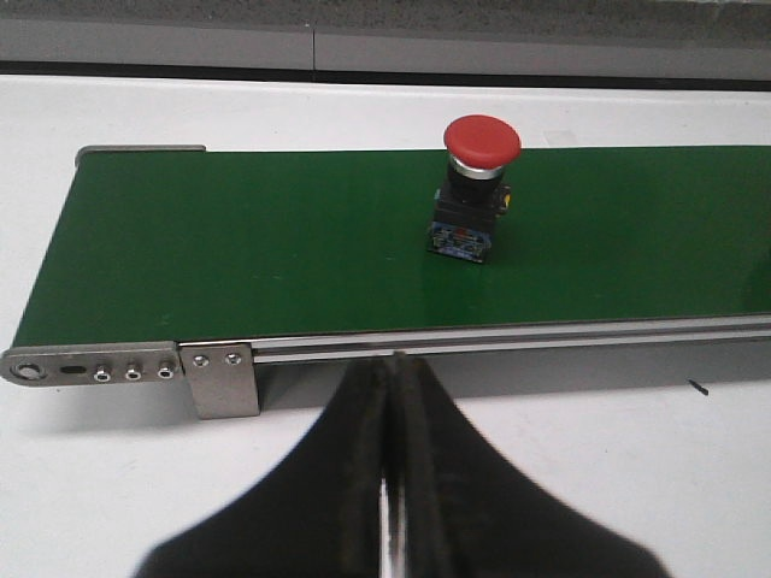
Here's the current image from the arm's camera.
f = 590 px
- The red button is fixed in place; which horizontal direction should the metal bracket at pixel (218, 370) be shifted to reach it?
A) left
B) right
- B
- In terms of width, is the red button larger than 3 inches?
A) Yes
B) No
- B
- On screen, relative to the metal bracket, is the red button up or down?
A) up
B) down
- A
